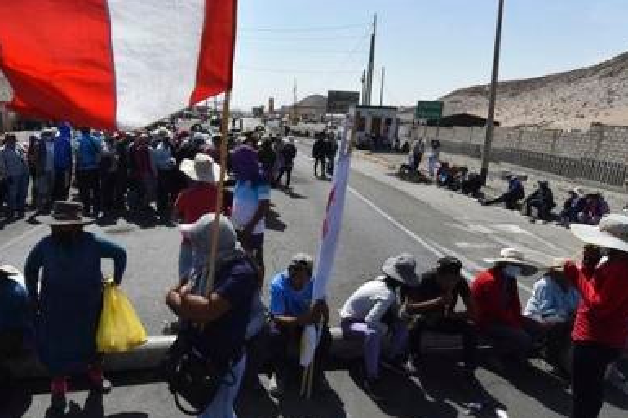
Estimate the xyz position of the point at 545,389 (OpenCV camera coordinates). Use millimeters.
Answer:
(2085, 1635, 5181)

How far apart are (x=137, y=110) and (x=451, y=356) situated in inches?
158

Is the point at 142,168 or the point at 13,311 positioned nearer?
the point at 13,311

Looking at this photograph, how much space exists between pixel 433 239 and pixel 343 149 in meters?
8.14

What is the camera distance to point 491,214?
15814 mm

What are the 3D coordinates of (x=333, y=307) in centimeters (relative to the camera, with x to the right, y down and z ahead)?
(23, 127, 701)

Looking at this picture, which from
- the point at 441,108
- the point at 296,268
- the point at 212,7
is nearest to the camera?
the point at 212,7

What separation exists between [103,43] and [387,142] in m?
38.1

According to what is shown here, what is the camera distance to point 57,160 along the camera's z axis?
11052 mm

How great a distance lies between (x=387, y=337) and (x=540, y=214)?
11.9m

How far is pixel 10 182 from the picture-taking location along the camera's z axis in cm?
1043

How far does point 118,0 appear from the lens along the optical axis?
3.12 meters

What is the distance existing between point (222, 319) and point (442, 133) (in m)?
38.2

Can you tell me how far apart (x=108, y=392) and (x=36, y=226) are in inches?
270

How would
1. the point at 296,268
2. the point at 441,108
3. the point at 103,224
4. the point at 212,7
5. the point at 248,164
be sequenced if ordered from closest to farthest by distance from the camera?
1. the point at 212,7
2. the point at 296,268
3. the point at 248,164
4. the point at 103,224
5. the point at 441,108

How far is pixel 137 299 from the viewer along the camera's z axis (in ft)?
21.9

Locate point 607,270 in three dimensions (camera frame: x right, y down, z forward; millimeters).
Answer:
(2013, 416, 3948)

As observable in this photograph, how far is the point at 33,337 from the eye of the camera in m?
4.20

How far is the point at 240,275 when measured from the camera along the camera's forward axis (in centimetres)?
297

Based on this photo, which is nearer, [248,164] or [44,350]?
[44,350]

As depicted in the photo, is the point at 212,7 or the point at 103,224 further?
the point at 103,224

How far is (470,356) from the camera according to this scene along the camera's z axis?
17.0 ft

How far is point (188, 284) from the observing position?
3.28 metres
